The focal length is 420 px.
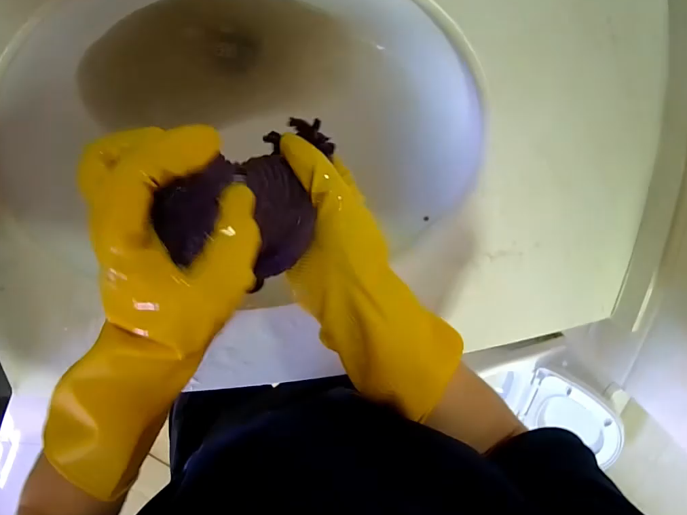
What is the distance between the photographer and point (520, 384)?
1251mm

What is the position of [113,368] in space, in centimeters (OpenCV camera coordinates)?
(-12.7, 6.3, 20.2)

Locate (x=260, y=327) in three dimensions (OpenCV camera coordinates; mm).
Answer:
(-84, 71, 414)

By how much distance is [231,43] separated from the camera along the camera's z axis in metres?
0.403

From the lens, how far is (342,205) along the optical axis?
0.906 feet

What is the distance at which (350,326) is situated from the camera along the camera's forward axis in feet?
0.951

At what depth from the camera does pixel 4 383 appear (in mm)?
329

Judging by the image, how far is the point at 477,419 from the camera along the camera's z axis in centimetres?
29.9

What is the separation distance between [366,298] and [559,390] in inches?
46.34

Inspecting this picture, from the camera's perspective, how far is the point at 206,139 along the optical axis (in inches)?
7.77

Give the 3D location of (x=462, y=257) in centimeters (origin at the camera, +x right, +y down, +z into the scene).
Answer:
(13.2, 0.0, 45.2)

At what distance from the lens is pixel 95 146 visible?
17.5 cm

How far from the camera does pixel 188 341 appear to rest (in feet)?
0.658
